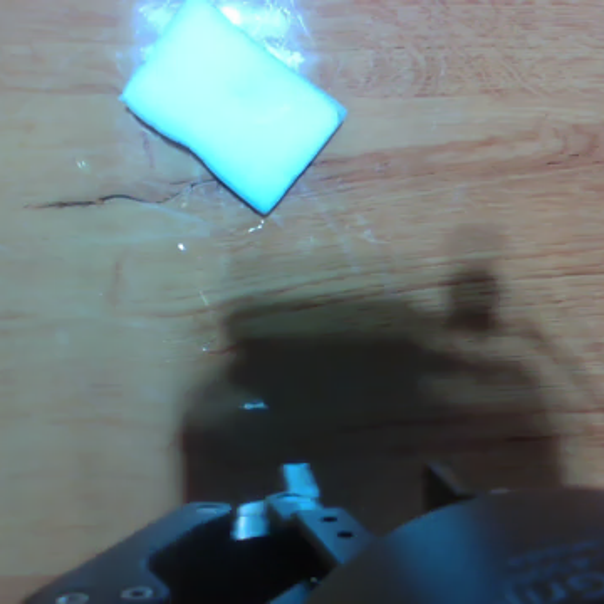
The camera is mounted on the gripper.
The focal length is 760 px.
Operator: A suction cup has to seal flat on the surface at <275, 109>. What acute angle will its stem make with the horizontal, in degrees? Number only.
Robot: 87
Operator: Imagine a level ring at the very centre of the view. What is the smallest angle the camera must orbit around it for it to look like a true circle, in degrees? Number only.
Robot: 11
